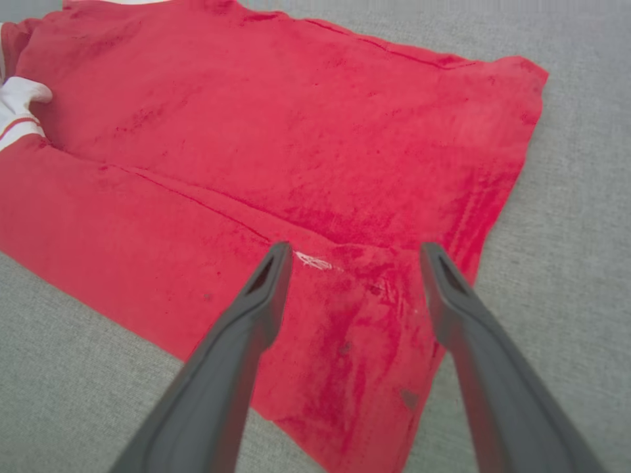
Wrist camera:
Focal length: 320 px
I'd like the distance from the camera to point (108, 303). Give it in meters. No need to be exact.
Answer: Approx. 0.19 meters
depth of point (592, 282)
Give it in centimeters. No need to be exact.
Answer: Approx. 14 centimeters
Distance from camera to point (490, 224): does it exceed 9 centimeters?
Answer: Yes
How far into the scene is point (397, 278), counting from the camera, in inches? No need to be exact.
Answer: Approx. 6 inches
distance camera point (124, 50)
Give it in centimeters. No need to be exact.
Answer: Approx. 27 centimeters
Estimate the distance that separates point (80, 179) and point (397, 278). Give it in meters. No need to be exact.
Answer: Approx. 0.20 meters
